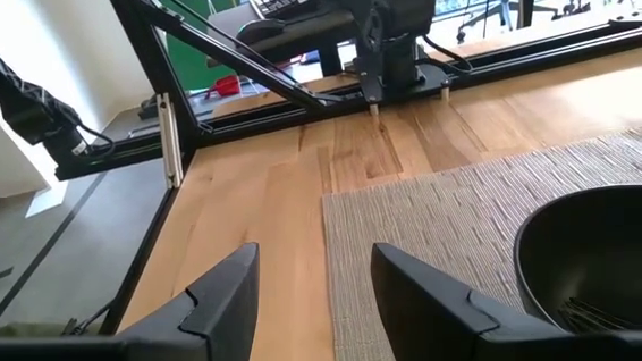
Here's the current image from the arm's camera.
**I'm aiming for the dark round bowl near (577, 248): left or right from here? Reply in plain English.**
Right, judging by the image.

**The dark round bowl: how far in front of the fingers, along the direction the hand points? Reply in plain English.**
Still 5.0 in.

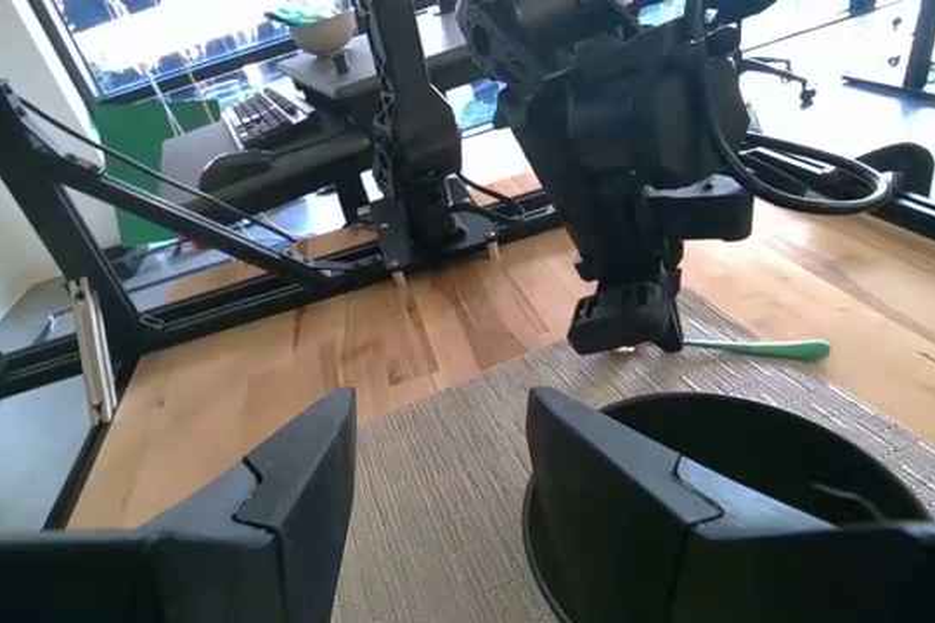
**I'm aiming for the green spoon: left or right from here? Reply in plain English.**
Right, judging by the image.

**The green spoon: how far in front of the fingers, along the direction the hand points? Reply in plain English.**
Still 9.9 in.

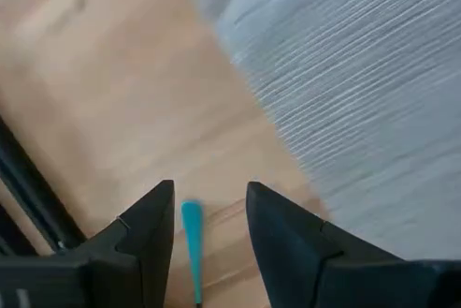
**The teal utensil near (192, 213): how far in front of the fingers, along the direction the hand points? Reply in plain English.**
Still 4.8 in.

